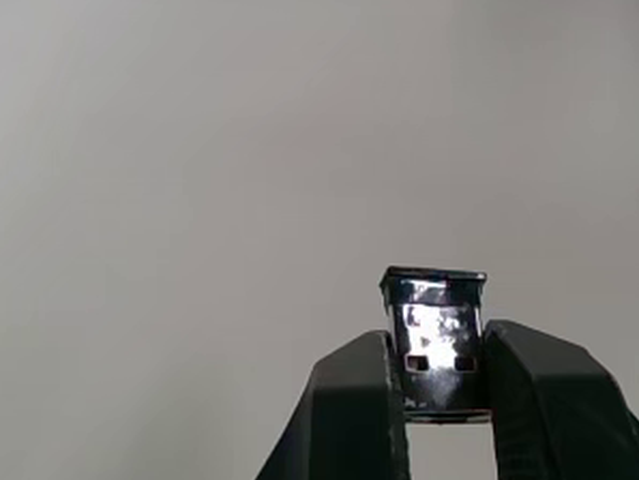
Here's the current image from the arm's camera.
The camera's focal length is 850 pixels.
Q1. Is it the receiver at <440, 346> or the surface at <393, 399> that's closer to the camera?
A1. The surface at <393, 399>.

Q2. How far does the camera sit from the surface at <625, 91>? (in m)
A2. 0.254 m.

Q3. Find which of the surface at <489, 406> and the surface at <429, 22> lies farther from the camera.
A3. The surface at <429, 22>.

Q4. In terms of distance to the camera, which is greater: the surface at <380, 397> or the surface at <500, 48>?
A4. The surface at <500, 48>.

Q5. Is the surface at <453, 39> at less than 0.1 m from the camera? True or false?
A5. False.

